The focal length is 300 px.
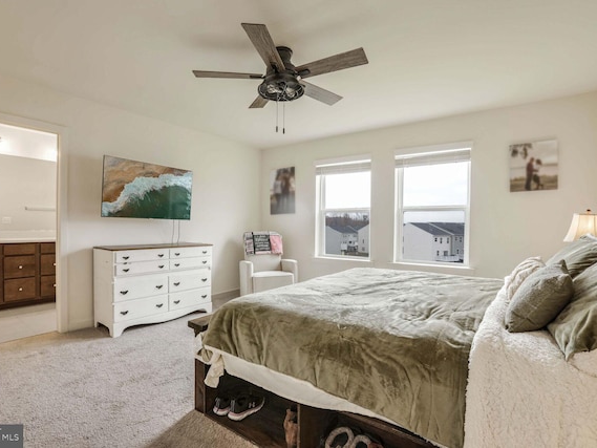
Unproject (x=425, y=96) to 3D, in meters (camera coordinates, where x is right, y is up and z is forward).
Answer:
(1.30, 1.32, 3.17)

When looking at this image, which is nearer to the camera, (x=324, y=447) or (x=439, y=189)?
(x=324, y=447)

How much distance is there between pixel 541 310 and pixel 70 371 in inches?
119

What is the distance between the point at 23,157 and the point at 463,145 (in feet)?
20.7

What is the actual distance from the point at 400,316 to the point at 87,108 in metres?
3.75

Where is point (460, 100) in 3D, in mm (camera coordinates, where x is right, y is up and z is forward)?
(1715, 1320, 3285)

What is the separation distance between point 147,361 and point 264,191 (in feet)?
11.3

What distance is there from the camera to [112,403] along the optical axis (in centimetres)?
190

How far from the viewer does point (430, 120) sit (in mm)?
3891

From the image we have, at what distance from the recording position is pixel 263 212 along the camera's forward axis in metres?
5.41

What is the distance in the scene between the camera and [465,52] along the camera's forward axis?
2382 millimetres

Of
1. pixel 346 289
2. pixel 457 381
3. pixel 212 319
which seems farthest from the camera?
pixel 346 289

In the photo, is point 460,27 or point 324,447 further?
point 460,27

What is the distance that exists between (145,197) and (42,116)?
122 centimetres

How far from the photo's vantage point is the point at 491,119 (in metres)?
3.57

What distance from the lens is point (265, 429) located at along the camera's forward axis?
5.63 feet

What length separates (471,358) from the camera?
1.10m

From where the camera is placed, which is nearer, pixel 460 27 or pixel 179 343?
pixel 460 27

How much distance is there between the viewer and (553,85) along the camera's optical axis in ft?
9.69

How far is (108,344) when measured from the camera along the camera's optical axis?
9.24 ft

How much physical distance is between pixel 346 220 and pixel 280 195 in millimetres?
1243

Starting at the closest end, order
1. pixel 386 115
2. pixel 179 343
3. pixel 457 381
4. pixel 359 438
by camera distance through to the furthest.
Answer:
pixel 457 381
pixel 359 438
pixel 179 343
pixel 386 115

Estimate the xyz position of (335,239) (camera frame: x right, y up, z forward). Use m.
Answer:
(0.57, -0.25, 4.79)
